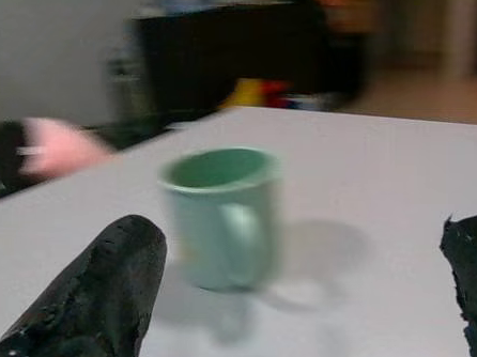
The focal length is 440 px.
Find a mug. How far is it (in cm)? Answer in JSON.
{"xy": [221, 215], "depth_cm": 27.1}
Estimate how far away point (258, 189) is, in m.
0.283
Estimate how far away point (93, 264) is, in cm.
7.3
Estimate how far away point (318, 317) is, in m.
0.284
